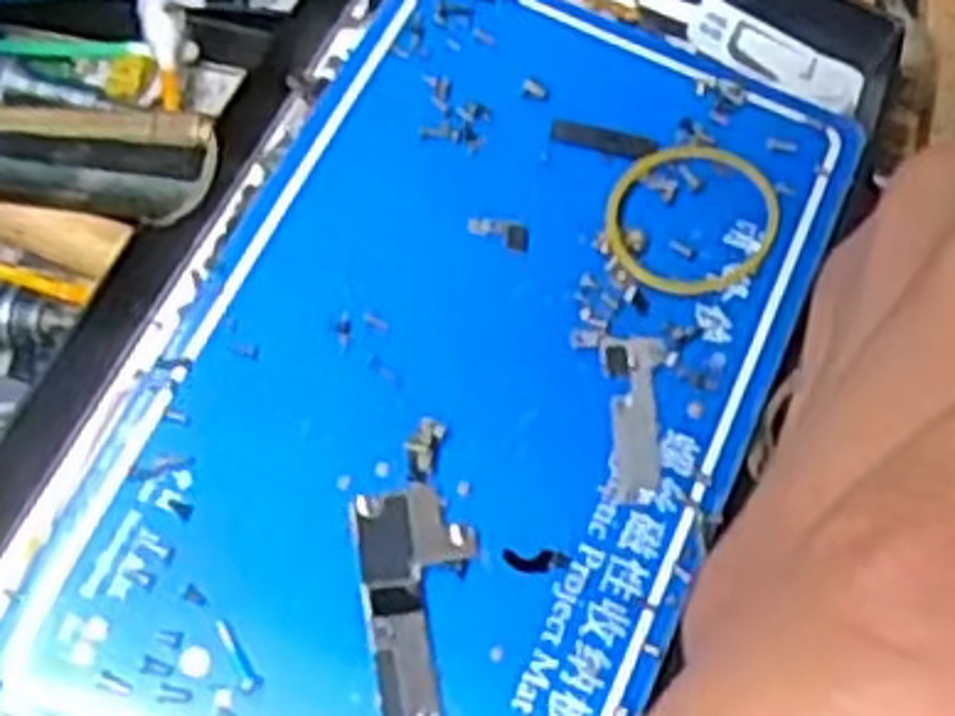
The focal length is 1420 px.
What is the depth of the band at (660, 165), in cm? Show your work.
Edges: (603, 220), (780, 220)
Physical size: about 3.1 cm
Size in the image = 780 - 603 = 177 px
Distance from the camera = focal length * physical size / size in the image = 1420 * 3.1 / 177 = 24.9 cm
